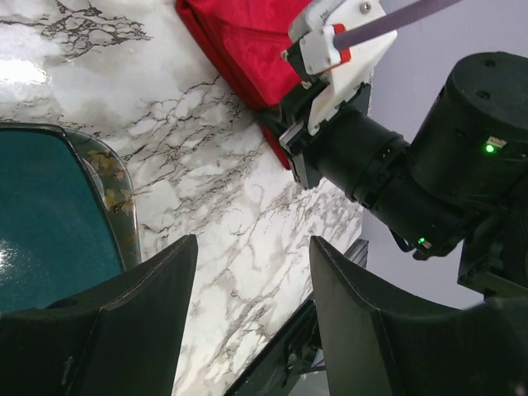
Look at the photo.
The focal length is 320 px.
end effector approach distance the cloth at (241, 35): 216 millimetres.
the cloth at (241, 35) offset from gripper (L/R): Left: 16 millimetres.
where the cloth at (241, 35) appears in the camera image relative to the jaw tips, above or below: Above.
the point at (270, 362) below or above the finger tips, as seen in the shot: Below.
